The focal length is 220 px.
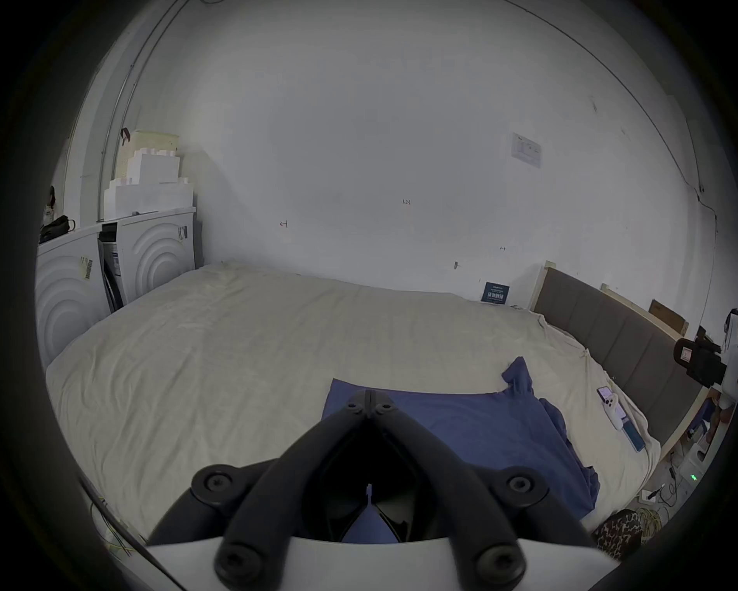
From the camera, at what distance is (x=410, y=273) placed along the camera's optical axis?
1201 mm

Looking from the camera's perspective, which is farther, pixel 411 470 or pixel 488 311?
pixel 488 311

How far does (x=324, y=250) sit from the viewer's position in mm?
1179

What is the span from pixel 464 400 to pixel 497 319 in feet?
2.101

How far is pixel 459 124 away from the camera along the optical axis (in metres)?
0.883

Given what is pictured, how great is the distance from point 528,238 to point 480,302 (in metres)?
0.518

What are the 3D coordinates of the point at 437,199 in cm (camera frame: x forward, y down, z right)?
(105.2, -50.7, 36.0)

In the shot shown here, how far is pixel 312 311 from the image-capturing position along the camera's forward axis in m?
0.773

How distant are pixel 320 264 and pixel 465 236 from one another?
82.4cm

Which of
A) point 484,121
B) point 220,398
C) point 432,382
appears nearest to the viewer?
point 220,398

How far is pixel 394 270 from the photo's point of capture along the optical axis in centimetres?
119.9

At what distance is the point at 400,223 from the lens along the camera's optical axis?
1110 millimetres

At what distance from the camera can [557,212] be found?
3.265 feet

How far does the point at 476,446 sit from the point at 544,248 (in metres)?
1.318

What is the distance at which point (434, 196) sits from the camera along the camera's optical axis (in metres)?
1.049

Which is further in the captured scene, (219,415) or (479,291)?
(479,291)

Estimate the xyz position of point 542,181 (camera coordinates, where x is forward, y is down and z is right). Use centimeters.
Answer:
(94.3, -69.5, 105.6)

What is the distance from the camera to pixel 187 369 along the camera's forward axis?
1.281 feet

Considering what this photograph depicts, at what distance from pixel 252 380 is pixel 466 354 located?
24.39 inches

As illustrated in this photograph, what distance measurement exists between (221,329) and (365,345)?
0.440 m

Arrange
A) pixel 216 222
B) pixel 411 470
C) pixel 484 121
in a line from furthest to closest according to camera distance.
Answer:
pixel 216 222 > pixel 484 121 > pixel 411 470

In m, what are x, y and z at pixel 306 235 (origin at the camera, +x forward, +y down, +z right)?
(1.154, -0.331, -0.344)
